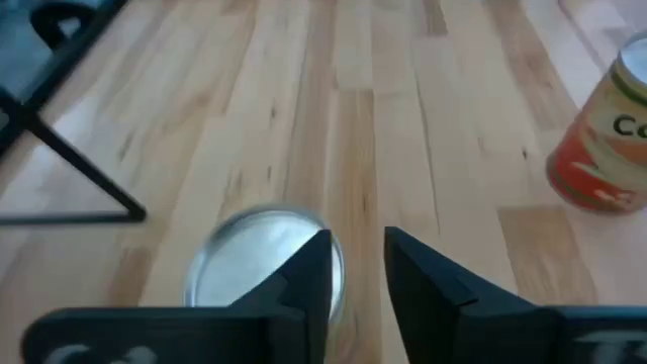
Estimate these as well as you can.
Measured left/right from the fingertips, the red can at 596,166 sits 16 centimeters to the right.
The image puts the red can at 596,166 at a depth of 21 centimeters.
